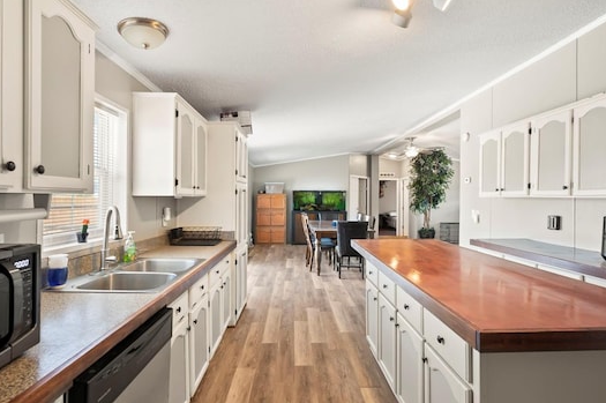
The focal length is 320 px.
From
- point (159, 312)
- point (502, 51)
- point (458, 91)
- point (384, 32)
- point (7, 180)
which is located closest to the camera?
point (7, 180)

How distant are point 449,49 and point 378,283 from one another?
1928mm

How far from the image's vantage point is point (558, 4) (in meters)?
2.03

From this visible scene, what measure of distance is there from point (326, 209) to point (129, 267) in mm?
7631

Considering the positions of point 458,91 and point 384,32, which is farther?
point 458,91

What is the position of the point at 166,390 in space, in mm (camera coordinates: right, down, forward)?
(-645, 896, 1485)

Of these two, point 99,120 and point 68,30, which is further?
point 99,120

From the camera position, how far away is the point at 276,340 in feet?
9.84

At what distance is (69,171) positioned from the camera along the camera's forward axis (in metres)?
1.28

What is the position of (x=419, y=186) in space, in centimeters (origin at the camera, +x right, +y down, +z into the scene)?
(272, -34, 742)

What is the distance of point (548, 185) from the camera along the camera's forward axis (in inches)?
99.2

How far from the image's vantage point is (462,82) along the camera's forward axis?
133 inches

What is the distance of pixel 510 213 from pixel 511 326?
2674mm

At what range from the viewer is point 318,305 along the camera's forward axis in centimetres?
399

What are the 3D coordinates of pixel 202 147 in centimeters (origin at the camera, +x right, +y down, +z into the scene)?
(-99, -53, 314)

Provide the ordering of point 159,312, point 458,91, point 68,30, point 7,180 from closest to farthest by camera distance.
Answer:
point 7,180 < point 68,30 < point 159,312 < point 458,91

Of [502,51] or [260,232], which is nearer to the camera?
[502,51]

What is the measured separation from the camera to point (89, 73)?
1400 mm

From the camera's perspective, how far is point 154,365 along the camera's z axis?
4.37 ft

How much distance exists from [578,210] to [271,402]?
269cm

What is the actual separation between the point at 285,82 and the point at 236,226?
5.02 ft

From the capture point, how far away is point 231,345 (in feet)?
9.37

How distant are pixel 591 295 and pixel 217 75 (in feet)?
9.19
